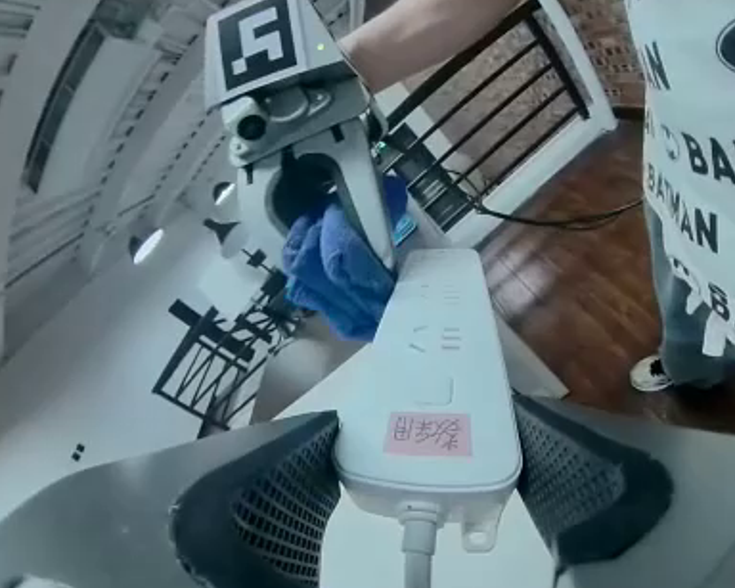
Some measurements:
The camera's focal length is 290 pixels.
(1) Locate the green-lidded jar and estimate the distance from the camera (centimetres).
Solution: I don't see the green-lidded jar anywhere in the frame.
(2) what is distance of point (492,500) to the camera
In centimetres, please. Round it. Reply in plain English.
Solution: Roughly 8 centimeters from the viewpoint.
